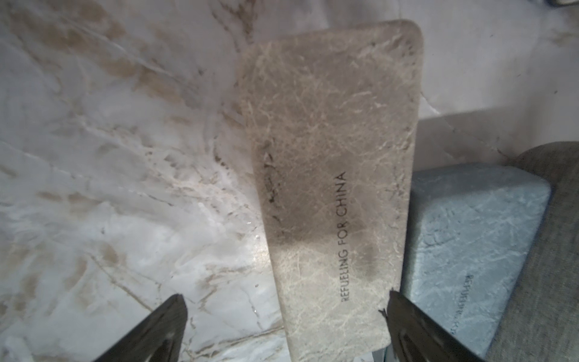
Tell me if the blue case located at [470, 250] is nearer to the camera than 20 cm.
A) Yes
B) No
A
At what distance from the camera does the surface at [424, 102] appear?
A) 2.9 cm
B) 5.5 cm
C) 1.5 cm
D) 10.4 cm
D
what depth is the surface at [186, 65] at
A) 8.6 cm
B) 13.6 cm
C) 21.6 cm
A
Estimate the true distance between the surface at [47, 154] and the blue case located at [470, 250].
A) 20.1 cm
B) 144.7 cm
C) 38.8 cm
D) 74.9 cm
A
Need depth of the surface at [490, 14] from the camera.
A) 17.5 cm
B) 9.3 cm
B
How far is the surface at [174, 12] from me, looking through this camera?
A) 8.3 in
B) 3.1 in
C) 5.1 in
B
